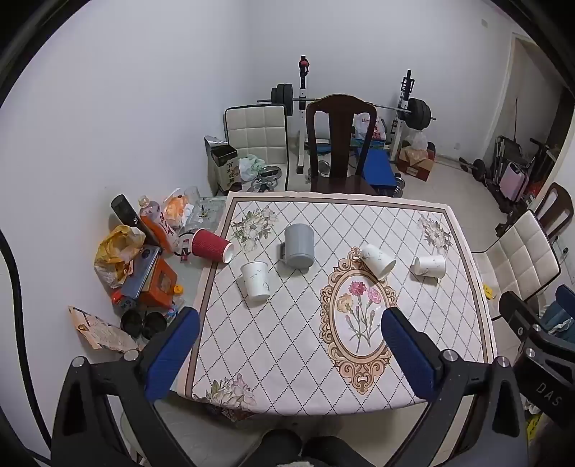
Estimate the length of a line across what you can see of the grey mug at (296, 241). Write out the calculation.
True size: about 12.7 cm
Edge pixels: (296, 223), (296, 269)
Size in pixels = 269 - 223 = 46 px
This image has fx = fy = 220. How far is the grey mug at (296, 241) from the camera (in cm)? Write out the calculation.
Depth = focal length * true size / size in pixels = 220 * 12.7 / 46 = 60.7 cm
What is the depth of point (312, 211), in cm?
75.4
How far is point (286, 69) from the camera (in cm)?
170.1
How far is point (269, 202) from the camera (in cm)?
79.0
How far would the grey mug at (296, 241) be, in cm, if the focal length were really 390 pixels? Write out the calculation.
Depth = focal length * true size / size in pixels = 390 * 12.7 / 46 = 107.7 cm
